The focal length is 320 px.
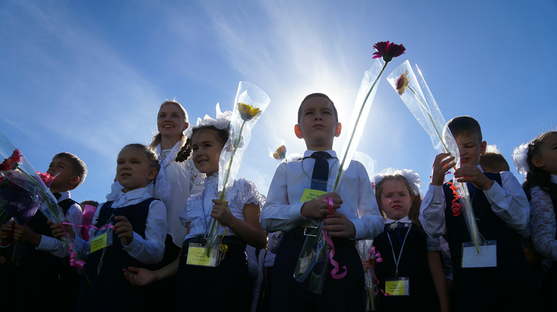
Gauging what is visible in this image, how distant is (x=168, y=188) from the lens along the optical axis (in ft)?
10.5

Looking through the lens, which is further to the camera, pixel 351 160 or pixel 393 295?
pixel 393 295

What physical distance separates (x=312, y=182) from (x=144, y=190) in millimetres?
1659

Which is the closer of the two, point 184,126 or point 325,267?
point 325,267

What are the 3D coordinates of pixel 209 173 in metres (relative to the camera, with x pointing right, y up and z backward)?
(-0.65, -0.16, -3.01)

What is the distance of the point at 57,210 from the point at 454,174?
326 centimetres

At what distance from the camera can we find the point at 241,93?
2775 mm

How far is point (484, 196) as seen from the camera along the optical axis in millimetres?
2490

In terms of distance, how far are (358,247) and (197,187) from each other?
5.57 ft

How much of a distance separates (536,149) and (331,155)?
208 cm

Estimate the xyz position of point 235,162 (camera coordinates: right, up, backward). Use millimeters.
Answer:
(-358, -53, -2695)

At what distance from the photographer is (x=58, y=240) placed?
10.4 ft

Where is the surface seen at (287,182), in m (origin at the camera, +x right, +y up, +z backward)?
(0.06, -0.19, -2.32)

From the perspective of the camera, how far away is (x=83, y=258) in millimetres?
2811

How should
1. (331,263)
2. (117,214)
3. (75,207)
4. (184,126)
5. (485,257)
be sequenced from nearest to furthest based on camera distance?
(331,263) → (485,257) → (117,214) → (75,207) → (184,126)

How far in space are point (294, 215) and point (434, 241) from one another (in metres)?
1.73

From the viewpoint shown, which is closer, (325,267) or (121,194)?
(325,267)

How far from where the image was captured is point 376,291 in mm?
2736

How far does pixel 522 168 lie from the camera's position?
313 centimetres

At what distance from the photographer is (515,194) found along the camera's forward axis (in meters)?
2.43

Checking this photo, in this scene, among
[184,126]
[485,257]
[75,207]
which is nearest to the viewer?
[485,257]

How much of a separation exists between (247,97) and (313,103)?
1.93 ft

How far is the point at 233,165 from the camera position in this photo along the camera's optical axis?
2.66 meters
